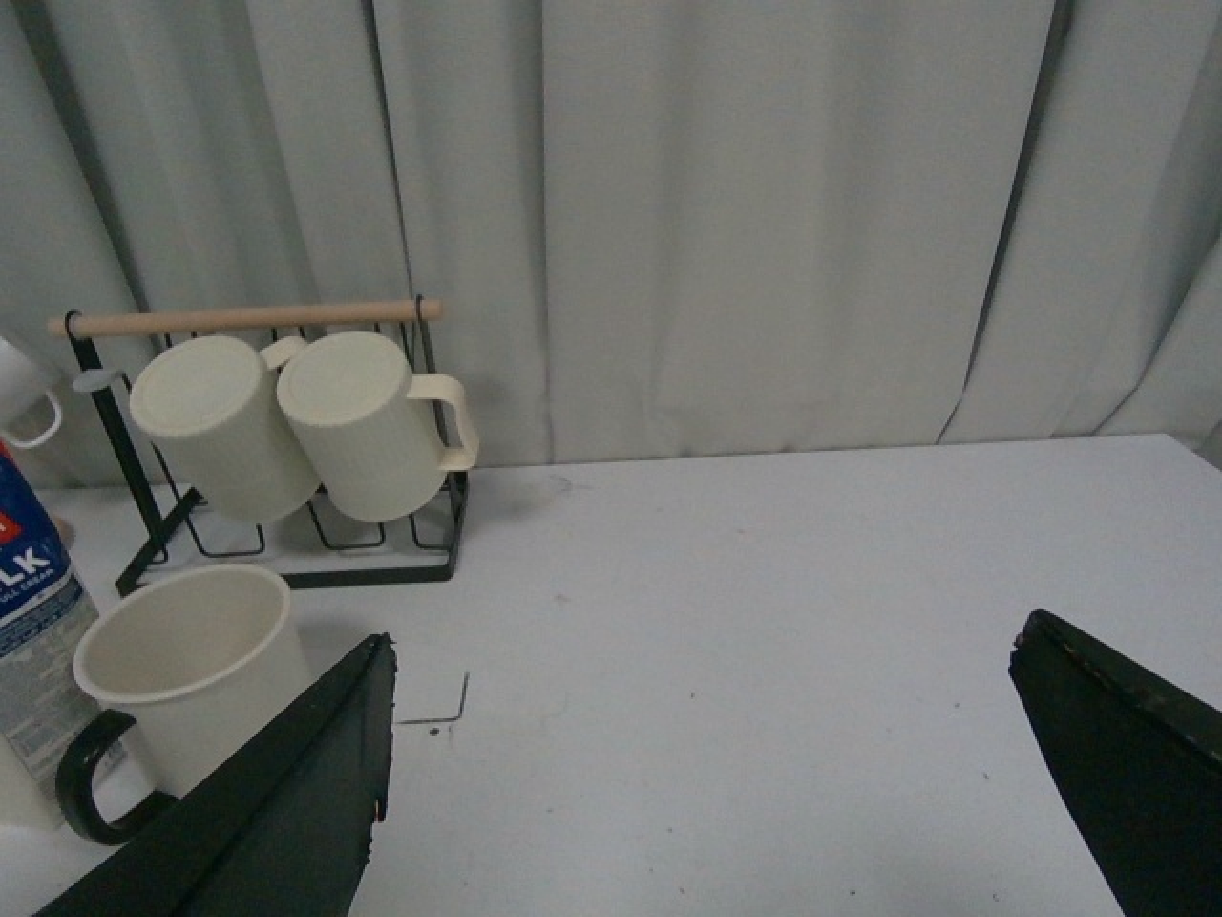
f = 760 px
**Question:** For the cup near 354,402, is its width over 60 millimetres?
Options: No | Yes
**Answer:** Yes

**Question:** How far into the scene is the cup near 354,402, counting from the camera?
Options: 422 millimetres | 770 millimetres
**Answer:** 422 millimetres

